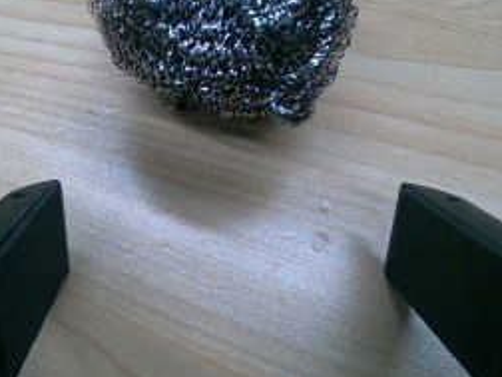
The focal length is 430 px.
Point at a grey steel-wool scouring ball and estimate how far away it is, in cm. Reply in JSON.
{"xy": [224, 26], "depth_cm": 8.2}
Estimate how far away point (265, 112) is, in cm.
9.9
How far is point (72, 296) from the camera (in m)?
0.100
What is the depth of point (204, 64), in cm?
8.5
